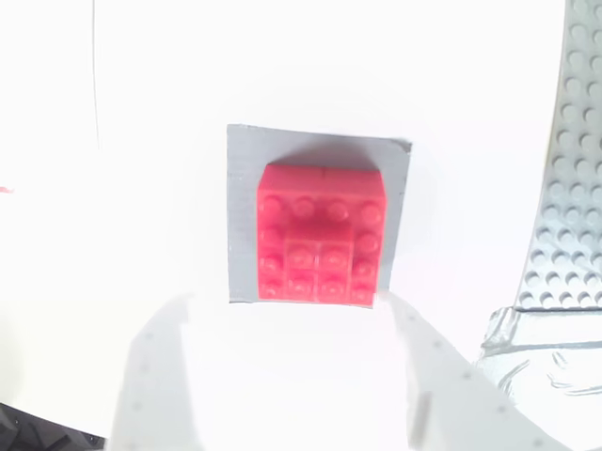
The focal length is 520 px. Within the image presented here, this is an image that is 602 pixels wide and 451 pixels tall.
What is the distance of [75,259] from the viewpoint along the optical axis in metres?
0.160

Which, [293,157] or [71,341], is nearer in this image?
[293,157]

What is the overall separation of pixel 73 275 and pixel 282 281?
0.086 meters

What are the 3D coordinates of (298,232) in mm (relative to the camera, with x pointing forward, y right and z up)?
(123, -7, -6)

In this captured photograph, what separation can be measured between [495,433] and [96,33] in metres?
0.139

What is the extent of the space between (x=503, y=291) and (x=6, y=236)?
0.181 meters

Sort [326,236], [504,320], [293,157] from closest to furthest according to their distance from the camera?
1. [326,236]
2. [293,157]
3. [504,320]

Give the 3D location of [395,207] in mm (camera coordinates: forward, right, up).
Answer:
(148, 19, 0)

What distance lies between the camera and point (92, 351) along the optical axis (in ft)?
0.586

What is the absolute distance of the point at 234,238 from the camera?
15.3cm

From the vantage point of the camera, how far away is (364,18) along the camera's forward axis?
0.125m

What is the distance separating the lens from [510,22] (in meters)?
0.123

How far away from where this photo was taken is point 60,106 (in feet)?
0.446

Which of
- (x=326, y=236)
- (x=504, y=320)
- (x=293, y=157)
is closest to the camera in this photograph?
(x=326, y=236)

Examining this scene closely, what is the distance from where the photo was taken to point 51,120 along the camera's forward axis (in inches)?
5.42

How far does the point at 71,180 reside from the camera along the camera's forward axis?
0.481ft

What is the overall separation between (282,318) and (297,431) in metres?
0.061

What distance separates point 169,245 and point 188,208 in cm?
1.5

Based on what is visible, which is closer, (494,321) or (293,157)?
(293,157)

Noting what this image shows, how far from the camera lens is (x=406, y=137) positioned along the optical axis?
0.139 meters

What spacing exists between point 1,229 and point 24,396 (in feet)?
0.344

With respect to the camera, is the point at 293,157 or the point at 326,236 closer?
the point at 326,236

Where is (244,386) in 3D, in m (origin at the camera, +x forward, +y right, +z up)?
(0.181, -0.032, -0.068)
